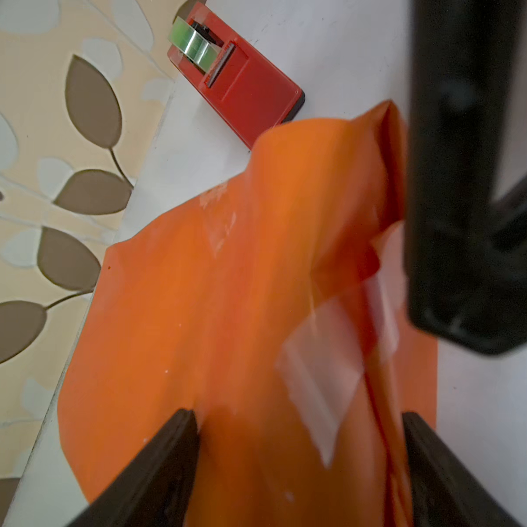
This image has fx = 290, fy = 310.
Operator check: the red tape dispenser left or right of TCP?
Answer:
left
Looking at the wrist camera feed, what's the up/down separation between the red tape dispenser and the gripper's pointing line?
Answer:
up 0.097 meters
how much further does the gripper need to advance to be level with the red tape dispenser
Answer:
0.190 meters
